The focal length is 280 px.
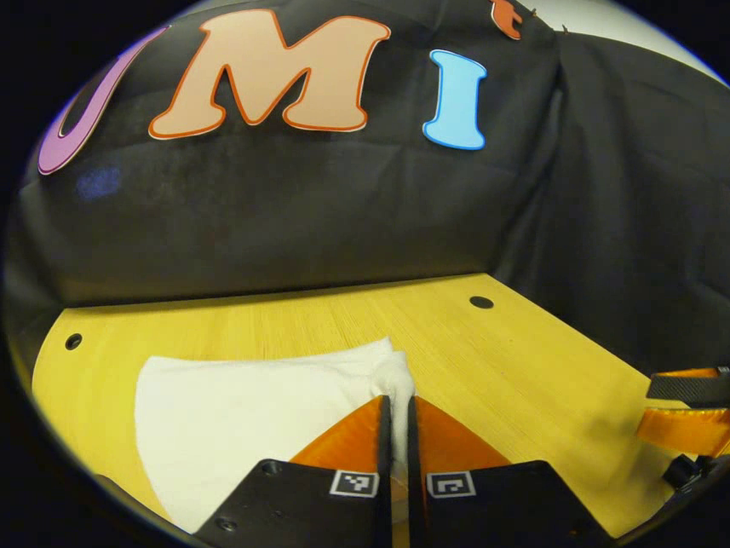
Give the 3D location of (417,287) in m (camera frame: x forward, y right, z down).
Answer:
(0.599, 0.117, 0.034)

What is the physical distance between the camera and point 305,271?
1.636 feet

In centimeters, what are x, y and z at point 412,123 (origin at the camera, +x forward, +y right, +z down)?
(42.0, 7.5, -31.1)

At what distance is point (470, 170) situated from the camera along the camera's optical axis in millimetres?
504

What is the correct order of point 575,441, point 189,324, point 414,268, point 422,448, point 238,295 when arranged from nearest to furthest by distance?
point 422,448 < point 575,441 < point 189,324 < point 238,295 < point 414,268

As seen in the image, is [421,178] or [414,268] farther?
[414,268]

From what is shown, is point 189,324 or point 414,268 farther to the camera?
point 414,268

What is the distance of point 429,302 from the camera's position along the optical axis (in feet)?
1.794

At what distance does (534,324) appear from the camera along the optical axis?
1.570 ft

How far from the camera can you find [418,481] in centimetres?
6.5

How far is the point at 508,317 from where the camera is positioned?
0.504m

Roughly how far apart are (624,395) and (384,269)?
561 millimetres

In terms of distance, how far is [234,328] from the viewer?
421mm

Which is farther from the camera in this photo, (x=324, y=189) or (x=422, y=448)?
(x=324, y=189)

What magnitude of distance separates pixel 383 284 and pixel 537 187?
51.5 centimetres

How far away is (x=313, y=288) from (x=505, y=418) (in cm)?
43.0

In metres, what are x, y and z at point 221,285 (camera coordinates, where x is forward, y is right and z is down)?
(0.446, -0.262, 0.020)

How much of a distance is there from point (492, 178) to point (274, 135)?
18.38 inches

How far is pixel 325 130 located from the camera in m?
0.374

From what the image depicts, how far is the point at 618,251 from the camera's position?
529mm

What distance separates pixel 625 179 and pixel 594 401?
0.708 metres

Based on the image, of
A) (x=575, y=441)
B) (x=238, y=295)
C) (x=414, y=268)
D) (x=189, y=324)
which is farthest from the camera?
(x=414, y=268)

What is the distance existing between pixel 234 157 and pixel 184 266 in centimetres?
21.8
